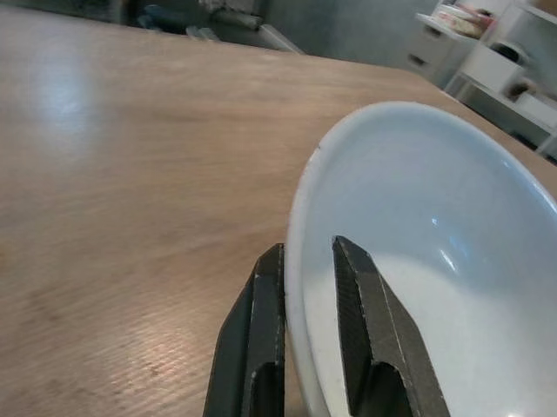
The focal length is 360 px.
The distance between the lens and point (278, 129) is 40.2 centimeters.
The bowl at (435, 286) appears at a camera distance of 15.3 centimeters.
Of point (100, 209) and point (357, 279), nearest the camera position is point (357, 279).
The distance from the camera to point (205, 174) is 29.1 centimeters.
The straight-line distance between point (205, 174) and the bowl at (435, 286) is 19.8 centimeters.
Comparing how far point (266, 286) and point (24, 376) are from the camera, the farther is point (24, 376).
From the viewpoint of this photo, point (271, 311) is 7.5 centimeters away.
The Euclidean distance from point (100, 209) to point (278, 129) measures 22.7 centimeters.
